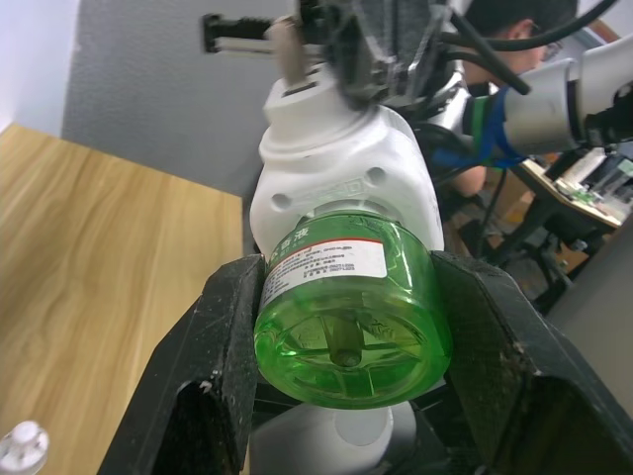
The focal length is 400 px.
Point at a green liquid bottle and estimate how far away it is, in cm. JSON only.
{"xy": [346, 317], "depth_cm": 7.8}
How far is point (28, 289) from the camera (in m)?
0.33
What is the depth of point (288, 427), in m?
0.43
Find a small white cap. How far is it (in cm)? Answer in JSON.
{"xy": [22, 446], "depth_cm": 23.5}
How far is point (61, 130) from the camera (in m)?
0.69
